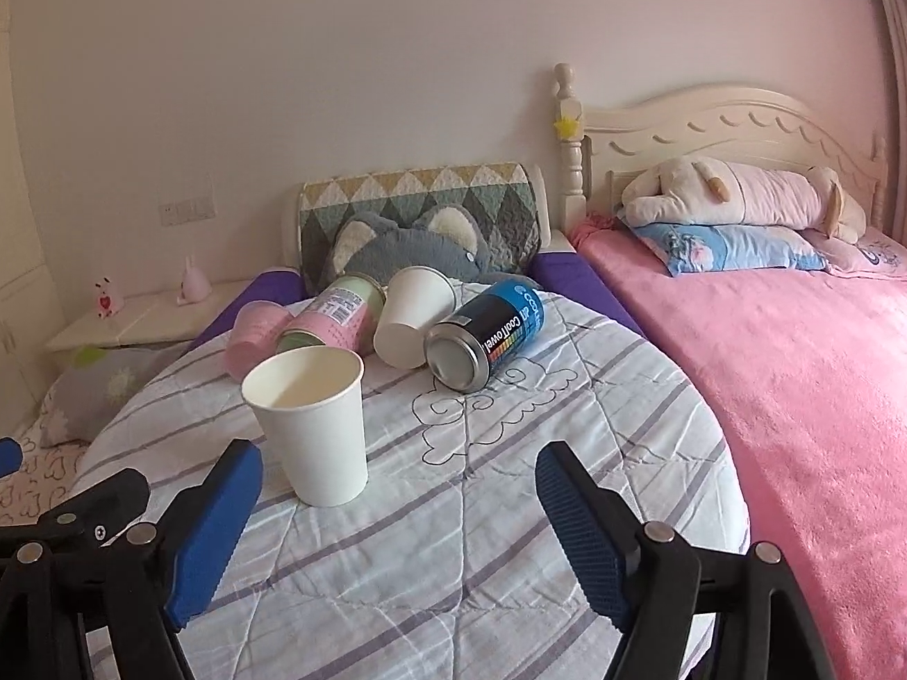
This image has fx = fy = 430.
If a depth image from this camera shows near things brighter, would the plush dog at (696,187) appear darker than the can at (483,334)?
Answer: yes
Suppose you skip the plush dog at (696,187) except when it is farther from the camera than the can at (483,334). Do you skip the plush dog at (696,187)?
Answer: no
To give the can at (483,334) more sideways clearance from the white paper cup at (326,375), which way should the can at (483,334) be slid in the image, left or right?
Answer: right
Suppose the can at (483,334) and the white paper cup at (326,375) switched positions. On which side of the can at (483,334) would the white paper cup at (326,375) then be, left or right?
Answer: right
